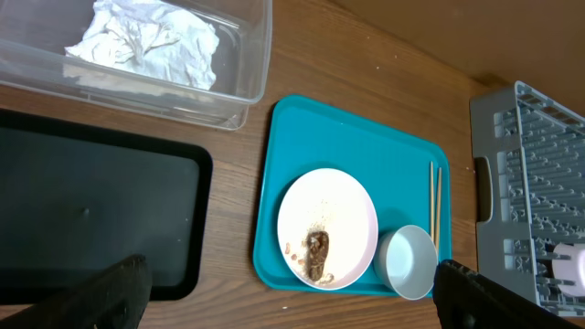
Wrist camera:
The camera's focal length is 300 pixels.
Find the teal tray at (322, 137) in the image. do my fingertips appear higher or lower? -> Lower.
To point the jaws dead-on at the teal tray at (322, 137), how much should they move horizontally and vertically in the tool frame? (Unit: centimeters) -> Right by 4.9 cm, down by 11.2 cm.
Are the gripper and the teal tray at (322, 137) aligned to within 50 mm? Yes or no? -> No.
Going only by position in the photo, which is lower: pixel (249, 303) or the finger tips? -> Pixel (249, 303).
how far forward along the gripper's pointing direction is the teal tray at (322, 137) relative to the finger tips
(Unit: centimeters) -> Approximately 41.5 cm.
